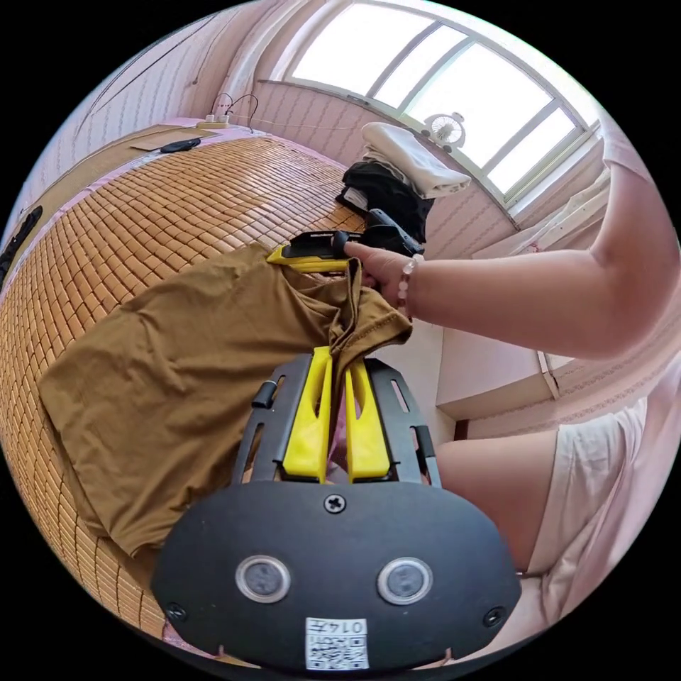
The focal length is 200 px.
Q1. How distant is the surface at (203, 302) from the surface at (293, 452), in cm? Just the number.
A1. 20.8

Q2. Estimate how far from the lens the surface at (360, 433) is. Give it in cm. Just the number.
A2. 7.2

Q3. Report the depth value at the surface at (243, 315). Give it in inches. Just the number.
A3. 8.2

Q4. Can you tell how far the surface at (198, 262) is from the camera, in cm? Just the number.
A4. 21.0

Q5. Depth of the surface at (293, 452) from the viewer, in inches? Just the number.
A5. 2.5

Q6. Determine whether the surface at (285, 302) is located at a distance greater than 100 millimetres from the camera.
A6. Yes.

